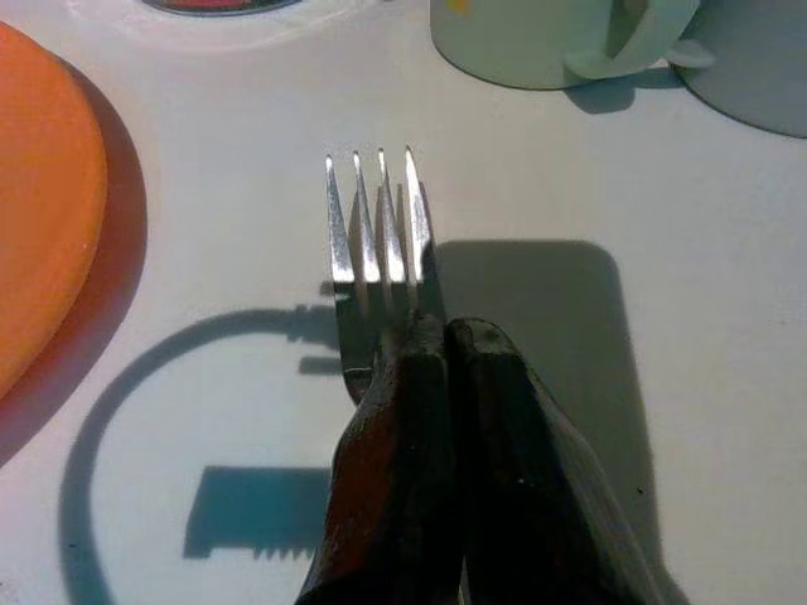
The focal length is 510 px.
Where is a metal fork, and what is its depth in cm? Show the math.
Position in the image: (394, 282)
Endpoints: (333, 279), (435, 268)
Size in the image = sqrt((435 - 333)^2 + (279 - 268)^2) = 103 px
True size: about 2.6 cm
Distance from the camera = focal length * true size / size in the image = 510 * 2.6 / 103 = 12.9 cm
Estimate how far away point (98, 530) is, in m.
0.10
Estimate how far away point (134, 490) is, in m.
0.10
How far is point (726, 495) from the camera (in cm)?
10.0
